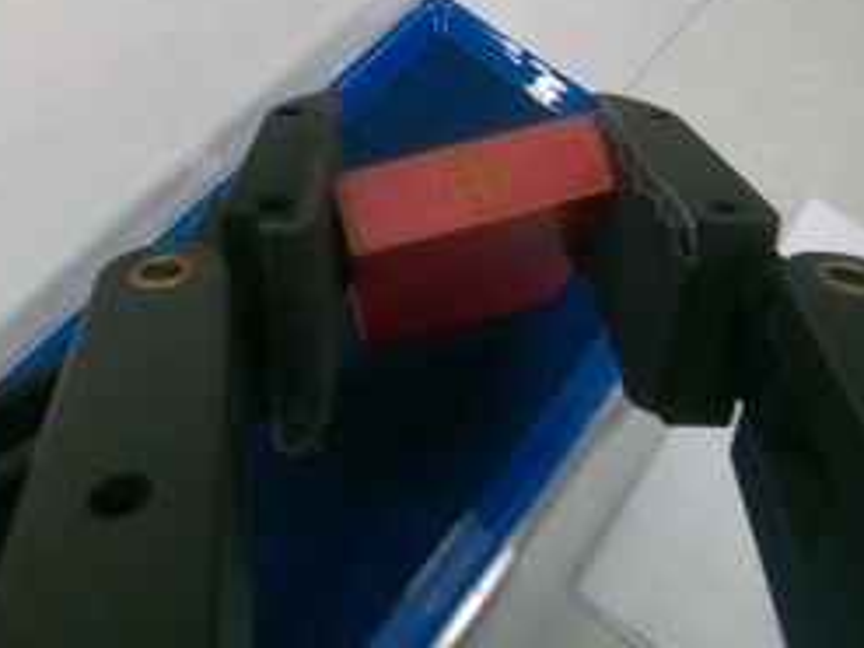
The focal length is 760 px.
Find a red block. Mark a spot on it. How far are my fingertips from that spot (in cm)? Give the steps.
Where the fingertips would meet: at (446, 195), depth ≈ 10.8 cm
Red block: at (466, 218), depth ≈ 9.6 cm
Ahead = object depth − fingertip depth = 9.6 − 10.8 = -1.2 cm
Right of the fingertips ≈ 0.2 cm
Down from the fingertips ≈ 0.3 cm
Distance = √(ahead² + right² + down²) = √((-1.2)² + 0.2² + 0.3²) = 1.3 cm
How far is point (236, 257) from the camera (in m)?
0.080
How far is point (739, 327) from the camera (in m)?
0.083
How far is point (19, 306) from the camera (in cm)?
15.3
